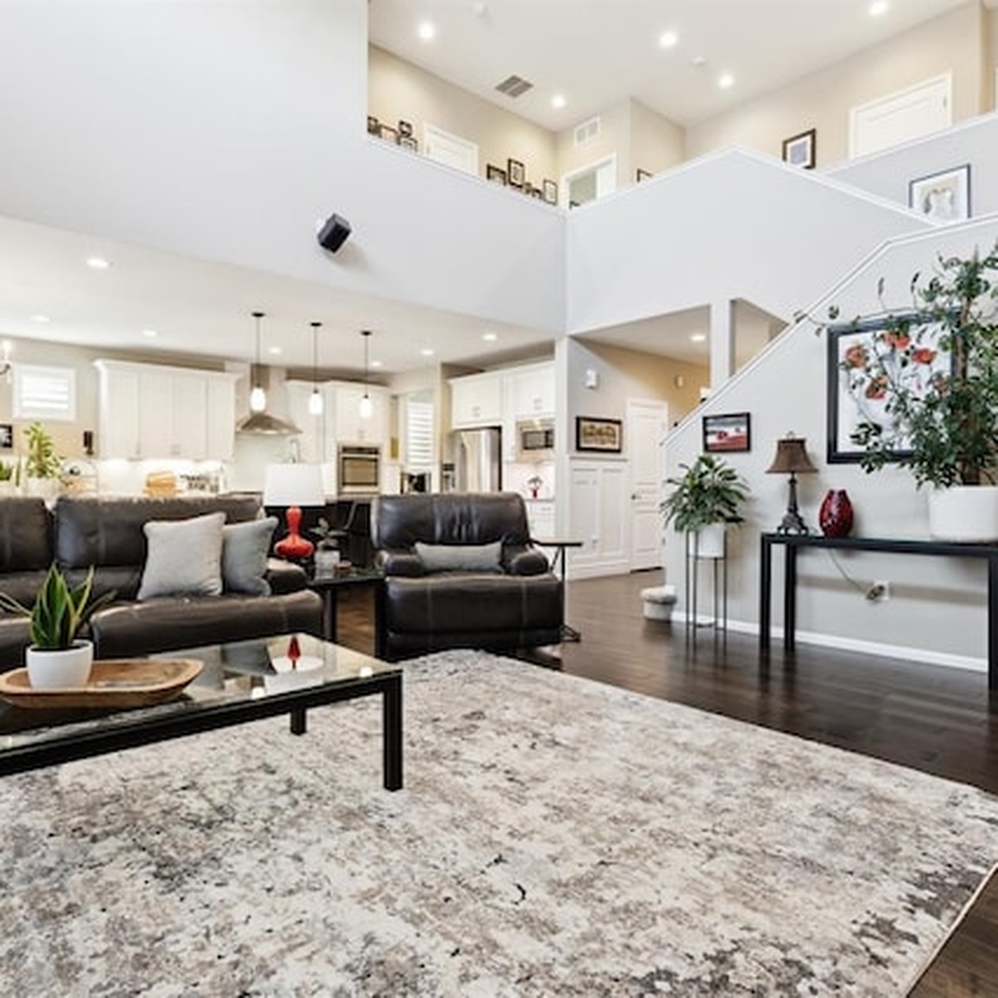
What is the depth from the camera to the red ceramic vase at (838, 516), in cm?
440.4
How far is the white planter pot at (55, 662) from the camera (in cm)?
201.4
